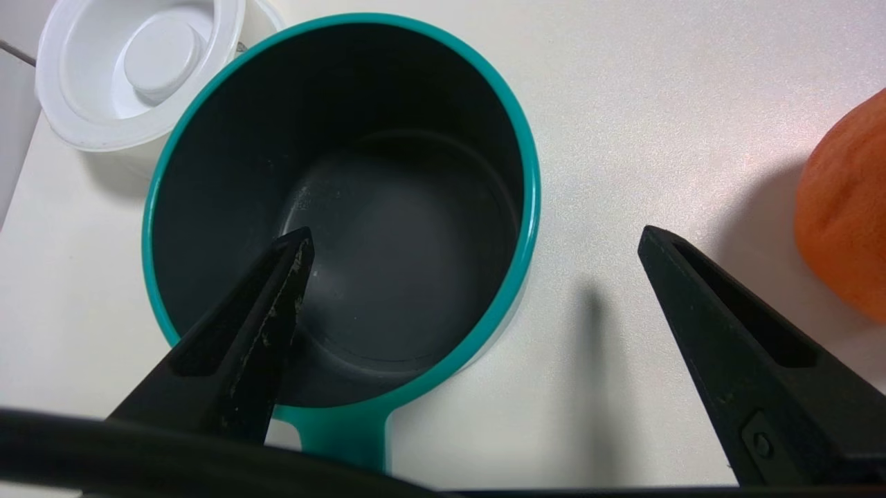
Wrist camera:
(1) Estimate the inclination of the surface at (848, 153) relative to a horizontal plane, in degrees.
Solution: 85°.
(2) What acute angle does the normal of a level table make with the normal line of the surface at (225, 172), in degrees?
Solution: 88°.
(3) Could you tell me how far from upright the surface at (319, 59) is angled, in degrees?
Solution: 5°.
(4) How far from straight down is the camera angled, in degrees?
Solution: 17°.
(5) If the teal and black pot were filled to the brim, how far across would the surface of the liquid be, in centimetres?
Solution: 11 cm.
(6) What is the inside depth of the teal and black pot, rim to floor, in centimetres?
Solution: 6 cm.
